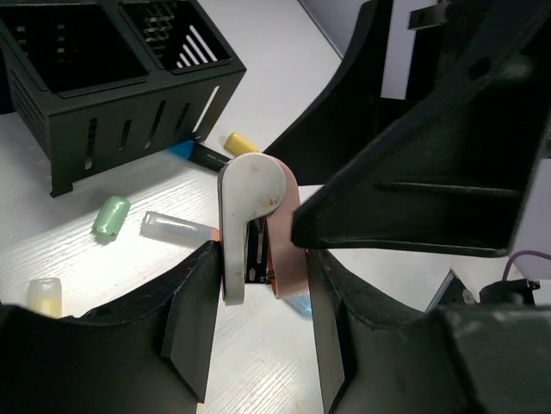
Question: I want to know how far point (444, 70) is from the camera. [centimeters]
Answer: 14.9 centimeters

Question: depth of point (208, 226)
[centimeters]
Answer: 38.0 centimeters

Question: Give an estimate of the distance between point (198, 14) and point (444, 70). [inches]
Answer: 10.8 inches

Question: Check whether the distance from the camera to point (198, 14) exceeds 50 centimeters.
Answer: No

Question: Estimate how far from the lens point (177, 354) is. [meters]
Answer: 0.085 meters

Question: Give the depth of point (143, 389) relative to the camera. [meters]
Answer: 0.069 meters

